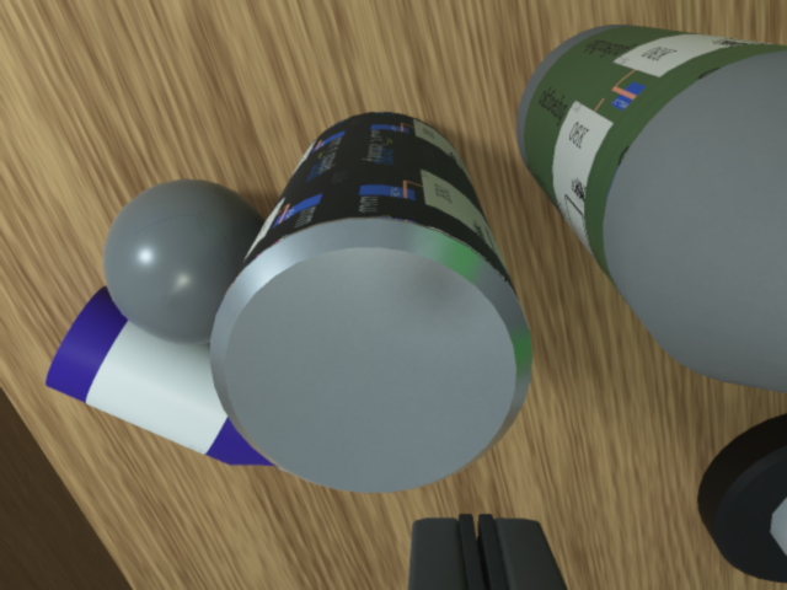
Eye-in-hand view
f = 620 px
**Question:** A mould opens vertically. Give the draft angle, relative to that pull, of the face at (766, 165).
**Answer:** 28 deg

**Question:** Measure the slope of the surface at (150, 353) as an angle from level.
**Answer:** 51 deg

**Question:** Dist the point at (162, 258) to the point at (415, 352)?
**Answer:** 10 cm

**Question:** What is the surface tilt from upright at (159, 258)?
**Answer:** 67 deg

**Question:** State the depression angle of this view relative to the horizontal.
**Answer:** 64 deg

